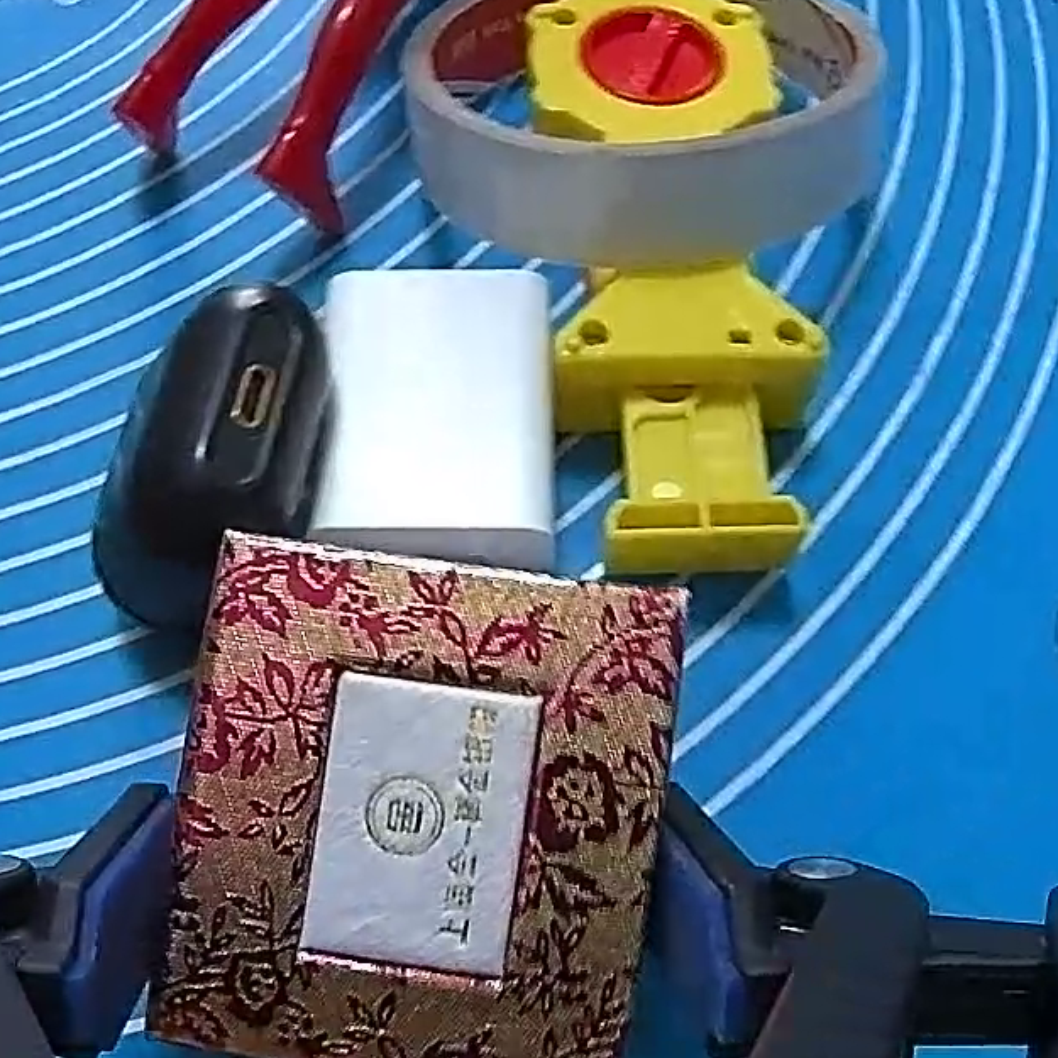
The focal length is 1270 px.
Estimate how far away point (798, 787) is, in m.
0.174
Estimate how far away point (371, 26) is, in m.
0.209
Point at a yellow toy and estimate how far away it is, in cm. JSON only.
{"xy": [691, 363], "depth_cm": 18.4}
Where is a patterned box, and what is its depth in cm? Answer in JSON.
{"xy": [429, 759], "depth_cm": 12.1}
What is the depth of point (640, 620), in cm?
12.2
